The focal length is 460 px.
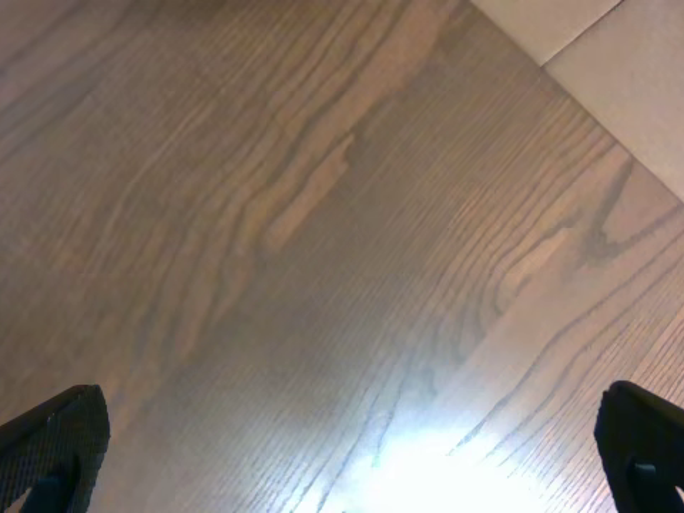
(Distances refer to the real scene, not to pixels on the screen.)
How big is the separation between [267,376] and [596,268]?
299 mm

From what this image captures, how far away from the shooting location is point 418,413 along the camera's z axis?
1.272 ft

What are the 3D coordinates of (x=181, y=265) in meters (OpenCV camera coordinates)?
(-0.128, 0.007, 0.372)

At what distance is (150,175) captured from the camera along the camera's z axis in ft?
1.215

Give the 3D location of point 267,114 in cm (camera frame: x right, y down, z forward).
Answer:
(-6.1, -11.6, 37.8)

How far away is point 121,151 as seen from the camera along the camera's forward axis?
36.9cm

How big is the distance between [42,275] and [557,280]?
16.67 inches

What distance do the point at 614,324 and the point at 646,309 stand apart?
33mm

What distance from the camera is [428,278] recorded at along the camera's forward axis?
38.8 centimetres

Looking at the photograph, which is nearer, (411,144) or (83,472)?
(83,472)

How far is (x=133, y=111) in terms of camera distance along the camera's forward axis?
1.212 ft

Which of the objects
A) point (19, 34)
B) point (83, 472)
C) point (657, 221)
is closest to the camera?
point (83, 472)

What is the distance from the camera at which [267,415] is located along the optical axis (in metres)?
0.378

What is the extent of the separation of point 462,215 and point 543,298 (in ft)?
0.334

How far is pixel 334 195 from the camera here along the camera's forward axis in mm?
382

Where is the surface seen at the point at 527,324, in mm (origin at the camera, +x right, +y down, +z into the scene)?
(161, 59, 395)

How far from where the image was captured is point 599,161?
1.312 feet

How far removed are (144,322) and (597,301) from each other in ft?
1.259

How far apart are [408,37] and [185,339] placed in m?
0.310

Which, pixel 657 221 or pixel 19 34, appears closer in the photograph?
pixel 19 34

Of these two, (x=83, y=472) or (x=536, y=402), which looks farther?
(x=536, y=402)

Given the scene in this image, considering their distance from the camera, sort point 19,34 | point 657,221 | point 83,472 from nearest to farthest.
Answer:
1. point 83,472
2. point 19,34
3. point 657,221

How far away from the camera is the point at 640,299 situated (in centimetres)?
40.3
